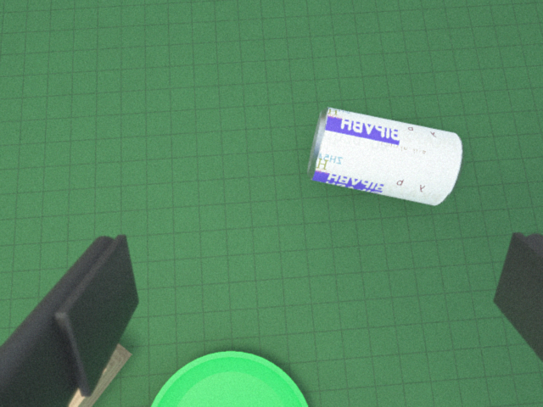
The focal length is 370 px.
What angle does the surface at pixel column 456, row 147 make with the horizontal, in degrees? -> 17°
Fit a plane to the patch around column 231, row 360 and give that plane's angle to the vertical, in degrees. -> 52°
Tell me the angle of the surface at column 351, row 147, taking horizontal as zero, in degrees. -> 17°
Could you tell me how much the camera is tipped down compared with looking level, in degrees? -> 79°
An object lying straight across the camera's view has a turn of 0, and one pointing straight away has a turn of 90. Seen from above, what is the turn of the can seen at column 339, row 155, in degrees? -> 12°
